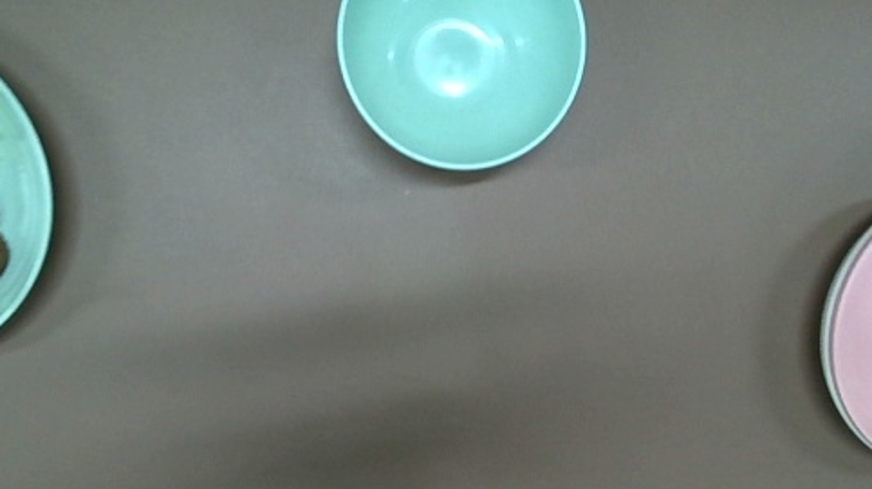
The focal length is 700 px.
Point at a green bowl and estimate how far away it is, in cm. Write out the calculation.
Location: (461, 40)
Edges: (338, 39), (585, 39)
Apparent span = 585 − 338 = 247 px
Real span ≈ 13.6 cm
Distance = focal length × real span ÷ apparent span = 700 × 13.6 ÷ 247 = 38.5 cm
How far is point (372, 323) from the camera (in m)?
0.444
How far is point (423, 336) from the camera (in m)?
0.448
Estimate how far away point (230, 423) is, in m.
0.445
